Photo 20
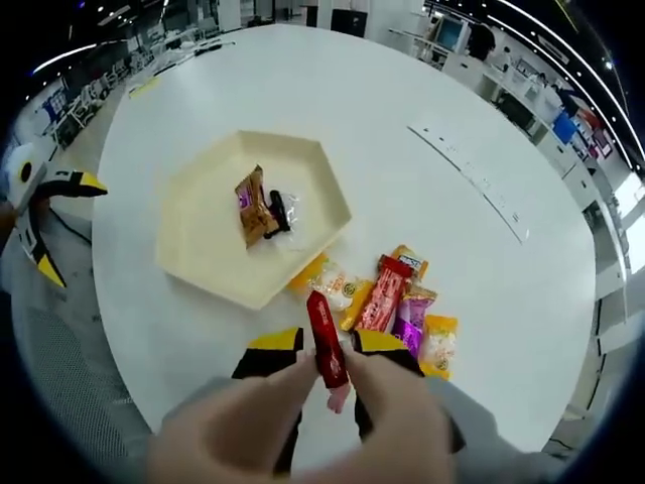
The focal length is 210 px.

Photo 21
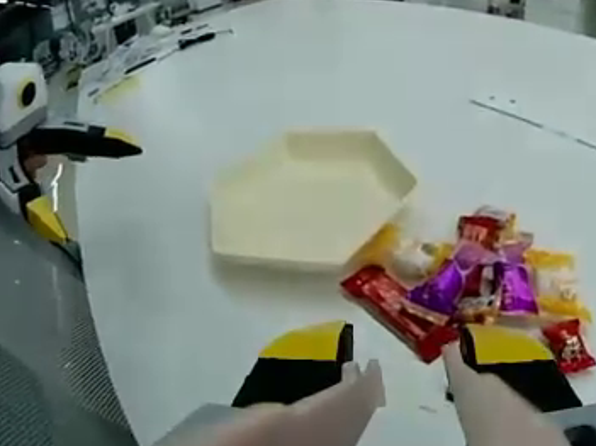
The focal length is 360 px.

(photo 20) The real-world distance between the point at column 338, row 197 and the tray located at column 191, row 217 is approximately 166 millimeters.
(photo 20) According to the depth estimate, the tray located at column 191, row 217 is 208 millimeters from the camera.
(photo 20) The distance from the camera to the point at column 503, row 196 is 279 millimeters.
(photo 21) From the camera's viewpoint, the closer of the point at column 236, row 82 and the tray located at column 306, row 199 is the tray located at column 306, row 199.
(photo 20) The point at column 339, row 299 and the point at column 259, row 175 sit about 148 millimeters from each other.
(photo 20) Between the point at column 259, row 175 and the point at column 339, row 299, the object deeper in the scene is the point at column 259, row 175.
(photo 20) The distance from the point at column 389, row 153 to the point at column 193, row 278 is 296 millimeters.
